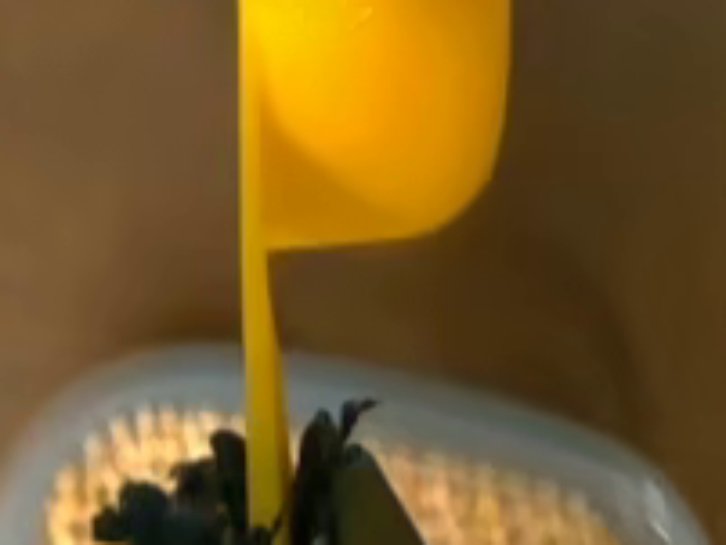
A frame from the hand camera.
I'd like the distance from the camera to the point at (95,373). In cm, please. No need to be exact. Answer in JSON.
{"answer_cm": 32}

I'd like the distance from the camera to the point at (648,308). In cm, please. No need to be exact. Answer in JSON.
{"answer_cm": 36}

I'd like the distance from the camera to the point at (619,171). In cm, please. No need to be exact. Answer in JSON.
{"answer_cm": 37}

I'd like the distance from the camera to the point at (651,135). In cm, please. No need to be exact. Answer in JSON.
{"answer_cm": 37}

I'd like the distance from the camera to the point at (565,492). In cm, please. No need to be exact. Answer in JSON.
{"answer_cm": 28}

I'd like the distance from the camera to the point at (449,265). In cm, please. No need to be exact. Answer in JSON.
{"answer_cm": 35}

